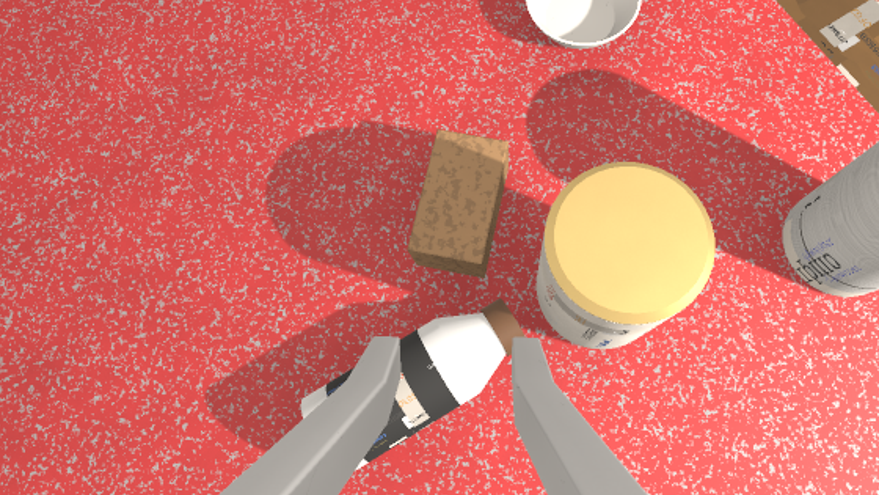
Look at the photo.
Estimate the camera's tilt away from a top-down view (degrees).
17 degrees

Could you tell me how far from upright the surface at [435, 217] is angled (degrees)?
90 degrees

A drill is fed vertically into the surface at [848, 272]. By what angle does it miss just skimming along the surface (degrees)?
0 degrees

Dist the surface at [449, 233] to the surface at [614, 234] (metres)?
0.109 m

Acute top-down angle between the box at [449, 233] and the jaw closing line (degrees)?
79 degrees

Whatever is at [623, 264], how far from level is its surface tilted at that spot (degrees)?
0 degrees

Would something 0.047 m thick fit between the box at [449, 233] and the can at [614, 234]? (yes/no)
no

